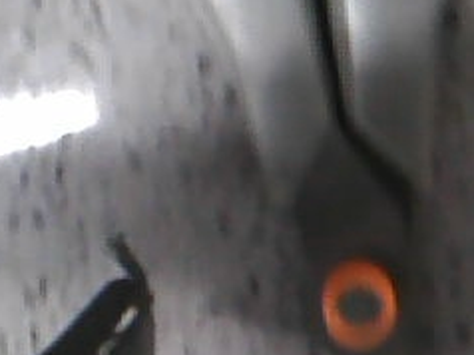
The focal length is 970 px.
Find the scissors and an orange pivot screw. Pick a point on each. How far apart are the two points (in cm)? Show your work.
Scissors: pixel (335, 54), depth: about 13.4 cm
Orange pivot screw: pixel (359, 294), depth: about 13.8 cm
Gap in the image plane: about 3.4 cm
Depth gap = 13.8 - 13.4 = 0.4 cm
Total distance = sqrt(gap in the image plane^2 + depth gap^2) = sqrt(3.4^2 + 0.4^2) = 3.4 cm
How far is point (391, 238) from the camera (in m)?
0.138
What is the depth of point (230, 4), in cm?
13.1
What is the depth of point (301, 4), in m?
0.131
